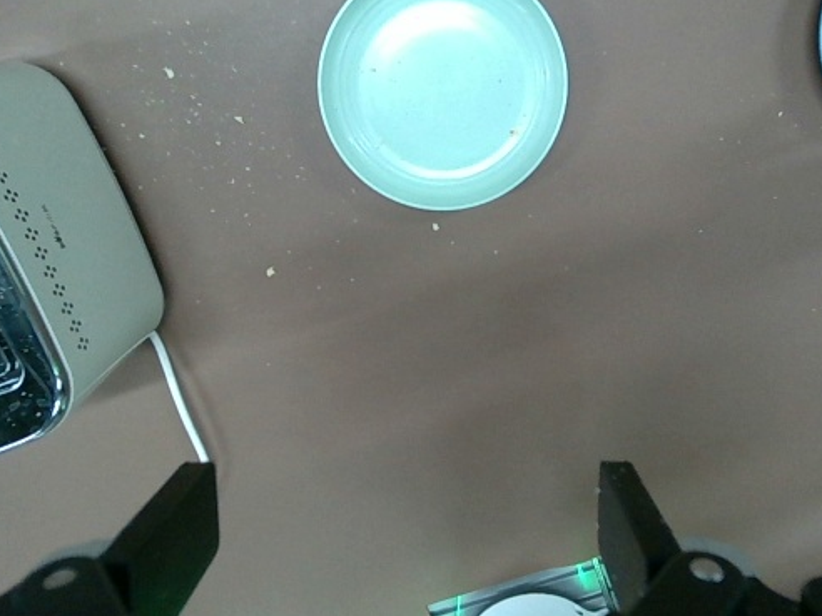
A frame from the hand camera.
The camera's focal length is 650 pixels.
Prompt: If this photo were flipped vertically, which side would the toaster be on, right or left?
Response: left

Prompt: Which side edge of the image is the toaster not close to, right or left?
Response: right

